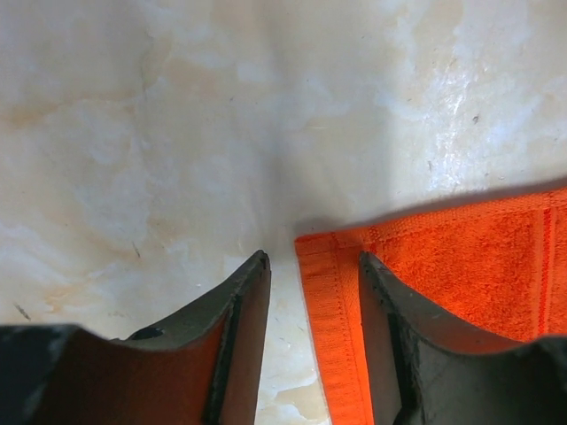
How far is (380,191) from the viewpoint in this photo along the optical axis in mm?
143

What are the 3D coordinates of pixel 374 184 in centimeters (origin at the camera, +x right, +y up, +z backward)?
(3.4, 1.0, -14.2)

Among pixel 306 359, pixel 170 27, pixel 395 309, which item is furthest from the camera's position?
pixel 306 359

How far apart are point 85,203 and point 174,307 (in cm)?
5.4

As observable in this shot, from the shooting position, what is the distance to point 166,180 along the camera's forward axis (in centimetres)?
14.2

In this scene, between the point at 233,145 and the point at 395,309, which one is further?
the point at 233,145

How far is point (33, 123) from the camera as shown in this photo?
0.135 metres

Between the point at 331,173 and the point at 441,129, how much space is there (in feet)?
0.140

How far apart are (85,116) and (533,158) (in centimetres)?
16.2

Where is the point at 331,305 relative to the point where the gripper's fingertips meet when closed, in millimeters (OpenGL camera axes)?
(9, -21, -14)

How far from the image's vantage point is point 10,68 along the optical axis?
128mm

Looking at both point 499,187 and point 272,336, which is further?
point 272,336

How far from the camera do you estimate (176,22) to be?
12.2 cm

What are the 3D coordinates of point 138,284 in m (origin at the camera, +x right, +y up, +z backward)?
(-0.058, -0.029, -0.159)

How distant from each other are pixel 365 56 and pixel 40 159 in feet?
0.386

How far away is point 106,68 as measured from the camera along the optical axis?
0.128m

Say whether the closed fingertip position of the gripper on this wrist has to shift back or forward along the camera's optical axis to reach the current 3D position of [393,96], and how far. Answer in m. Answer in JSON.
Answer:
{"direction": "back", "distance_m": 0.019}

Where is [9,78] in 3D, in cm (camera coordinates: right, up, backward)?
(-8.8, 4.3, -12.9)

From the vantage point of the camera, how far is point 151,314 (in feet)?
0.539

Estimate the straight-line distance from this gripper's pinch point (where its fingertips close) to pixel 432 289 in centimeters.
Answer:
5.5

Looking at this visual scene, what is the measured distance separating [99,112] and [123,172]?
0.070 ft

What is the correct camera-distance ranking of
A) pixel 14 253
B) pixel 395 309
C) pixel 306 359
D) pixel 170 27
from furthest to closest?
pixel 306 359, pixel 14 253, pixel 170 27, pixel 395 309

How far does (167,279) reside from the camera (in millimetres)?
158

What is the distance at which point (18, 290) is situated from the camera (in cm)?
16.0

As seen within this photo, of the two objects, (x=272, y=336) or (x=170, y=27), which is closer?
(x=170, y=27)

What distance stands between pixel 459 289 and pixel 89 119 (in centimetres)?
15.7

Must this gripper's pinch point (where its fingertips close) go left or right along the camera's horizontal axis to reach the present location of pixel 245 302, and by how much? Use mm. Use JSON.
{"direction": "left", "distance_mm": 21}
